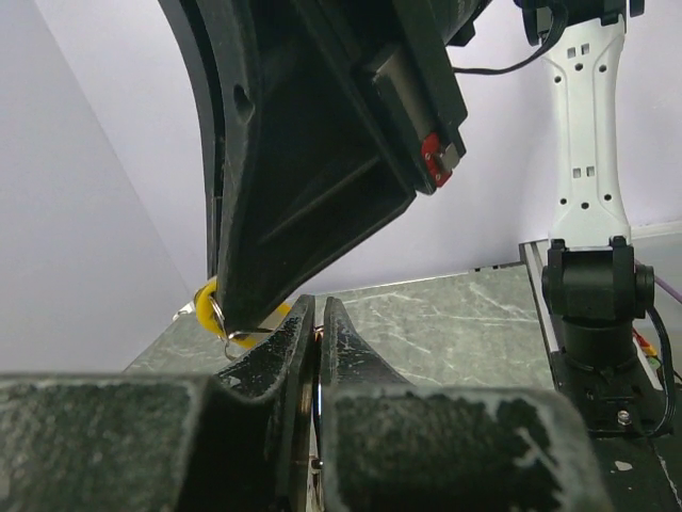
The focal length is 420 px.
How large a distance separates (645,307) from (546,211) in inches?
13.16

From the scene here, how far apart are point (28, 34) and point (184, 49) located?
0.805 meters

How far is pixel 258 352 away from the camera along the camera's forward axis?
97 millimetres

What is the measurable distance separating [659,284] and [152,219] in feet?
2.916

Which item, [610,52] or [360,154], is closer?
[360,154]

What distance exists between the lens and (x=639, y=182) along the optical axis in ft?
2.014

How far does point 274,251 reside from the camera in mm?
136

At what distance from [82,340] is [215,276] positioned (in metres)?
0.720

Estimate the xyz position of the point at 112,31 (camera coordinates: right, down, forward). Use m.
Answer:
(-0.386, -0.386, 0.701)

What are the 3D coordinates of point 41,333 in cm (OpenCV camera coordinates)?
(-47.6, 11.8, 65.7)

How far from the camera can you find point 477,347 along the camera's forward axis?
52.5cm

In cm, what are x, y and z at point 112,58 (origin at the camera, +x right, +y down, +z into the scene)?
(-39.9, -35.2, 72.5)

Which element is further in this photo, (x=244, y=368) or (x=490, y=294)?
(x=490, y=294)

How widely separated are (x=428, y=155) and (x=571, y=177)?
29.8cm

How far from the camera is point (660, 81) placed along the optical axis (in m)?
0.547

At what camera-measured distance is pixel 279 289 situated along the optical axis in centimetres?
14.5

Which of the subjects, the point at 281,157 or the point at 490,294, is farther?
the point at 490,294

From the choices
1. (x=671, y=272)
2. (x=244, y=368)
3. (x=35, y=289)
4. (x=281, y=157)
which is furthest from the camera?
(x=35, y=289)

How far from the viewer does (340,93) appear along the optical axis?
4.34 inches

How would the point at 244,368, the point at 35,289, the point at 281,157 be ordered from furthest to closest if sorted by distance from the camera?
the point at 35,289, the point at 281,157, the point at 244,368

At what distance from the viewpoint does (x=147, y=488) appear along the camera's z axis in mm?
32

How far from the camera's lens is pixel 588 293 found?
1.210 ft

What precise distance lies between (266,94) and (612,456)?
1.347ft
